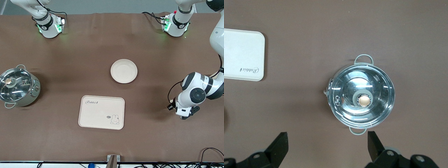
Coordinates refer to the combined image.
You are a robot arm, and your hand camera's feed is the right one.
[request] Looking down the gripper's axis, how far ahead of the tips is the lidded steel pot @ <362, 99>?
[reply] Roughly 27.8 cm
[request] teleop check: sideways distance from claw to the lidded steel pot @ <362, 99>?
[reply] Right by 9.7 cm
